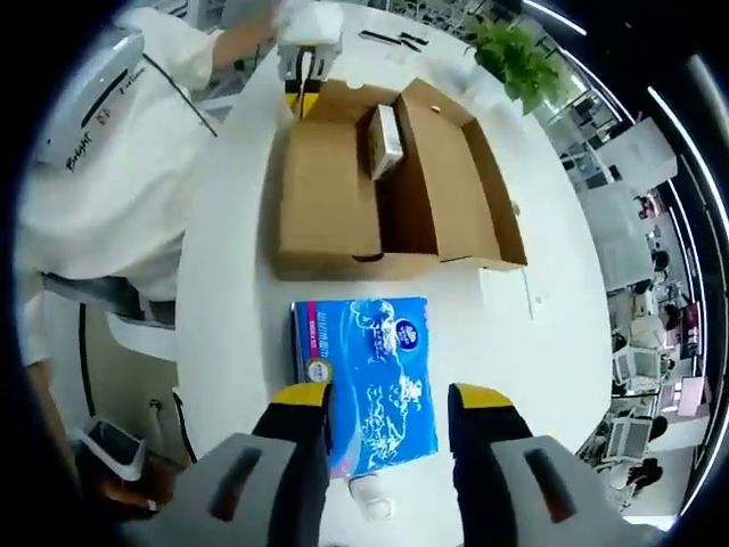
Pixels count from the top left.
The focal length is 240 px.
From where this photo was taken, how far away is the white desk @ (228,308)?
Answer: 9.0 in
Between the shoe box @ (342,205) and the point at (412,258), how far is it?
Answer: 5.6 in
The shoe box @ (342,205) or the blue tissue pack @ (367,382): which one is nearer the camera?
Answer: the blue tissue pack
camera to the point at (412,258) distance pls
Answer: 8.9 in
